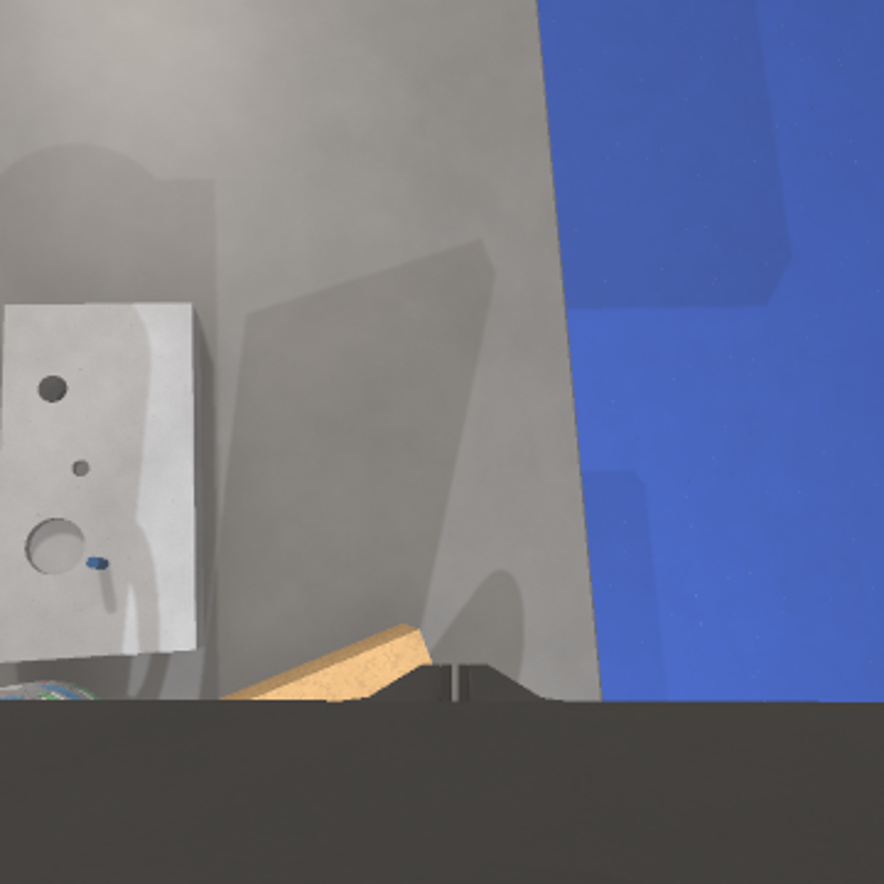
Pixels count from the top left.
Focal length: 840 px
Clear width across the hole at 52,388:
17 mm
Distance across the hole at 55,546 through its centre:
33 mm
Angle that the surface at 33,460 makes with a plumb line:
90 deg
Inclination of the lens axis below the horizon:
77 deg
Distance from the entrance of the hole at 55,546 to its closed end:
8 mm
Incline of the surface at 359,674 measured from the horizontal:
1 deg
